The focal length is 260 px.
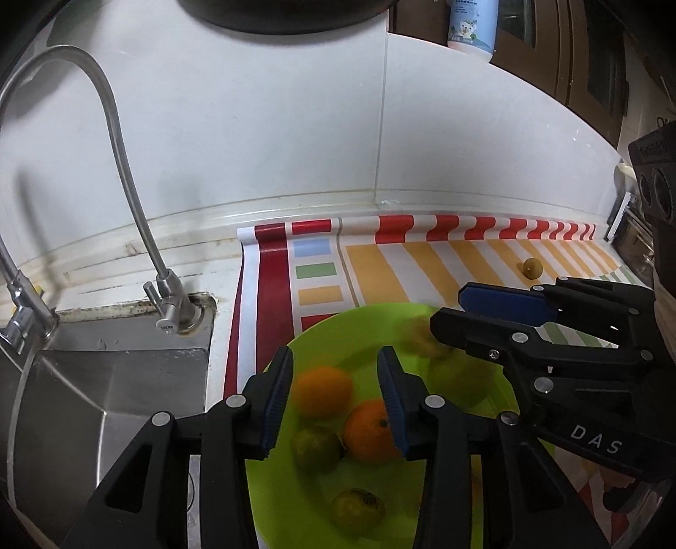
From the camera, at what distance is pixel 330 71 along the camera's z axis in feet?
0.598

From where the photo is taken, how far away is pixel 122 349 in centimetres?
20.5

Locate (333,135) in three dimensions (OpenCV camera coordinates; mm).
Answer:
(-1, -153, 231)

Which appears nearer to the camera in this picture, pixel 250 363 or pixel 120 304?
pixel 250 363

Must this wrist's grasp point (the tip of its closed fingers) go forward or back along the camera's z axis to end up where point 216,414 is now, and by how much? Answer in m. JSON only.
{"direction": "back", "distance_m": 0.062}

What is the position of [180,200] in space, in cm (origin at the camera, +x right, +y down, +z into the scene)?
(-17.3, -9.6, 24.2)

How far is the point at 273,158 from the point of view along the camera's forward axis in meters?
0.237

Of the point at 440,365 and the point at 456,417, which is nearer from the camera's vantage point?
the point at 456,417

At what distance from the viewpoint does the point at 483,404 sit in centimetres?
15.7

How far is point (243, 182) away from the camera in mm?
248

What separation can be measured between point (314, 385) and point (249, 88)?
0.840 feet

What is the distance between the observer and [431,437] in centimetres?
6.5

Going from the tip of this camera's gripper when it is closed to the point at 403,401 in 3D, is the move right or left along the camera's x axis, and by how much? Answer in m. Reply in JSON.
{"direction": "right", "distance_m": 0.023}

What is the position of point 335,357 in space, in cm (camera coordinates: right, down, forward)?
(0.0, 5.1, 18.3)

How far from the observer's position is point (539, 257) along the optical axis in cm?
31.1

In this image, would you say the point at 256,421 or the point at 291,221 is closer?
the point at 256,421

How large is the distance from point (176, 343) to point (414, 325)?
22.1cm

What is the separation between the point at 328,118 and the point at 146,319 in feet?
0.935

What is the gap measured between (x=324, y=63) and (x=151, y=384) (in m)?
0.340

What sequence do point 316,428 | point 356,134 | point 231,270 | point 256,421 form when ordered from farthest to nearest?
point 231,270, point 356,134, point 316,428, point 256,421

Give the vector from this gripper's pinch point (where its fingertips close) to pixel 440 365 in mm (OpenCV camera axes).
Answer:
(70, 17, 27)

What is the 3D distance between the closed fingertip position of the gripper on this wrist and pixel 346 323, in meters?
0.069

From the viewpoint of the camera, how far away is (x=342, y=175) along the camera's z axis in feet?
0.868

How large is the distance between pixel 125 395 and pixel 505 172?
52.8 centimetres

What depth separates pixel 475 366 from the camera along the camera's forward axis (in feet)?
0.460

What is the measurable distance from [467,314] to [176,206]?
29.5 centimetres

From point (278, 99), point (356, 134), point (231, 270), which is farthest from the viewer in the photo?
point (231, 270)
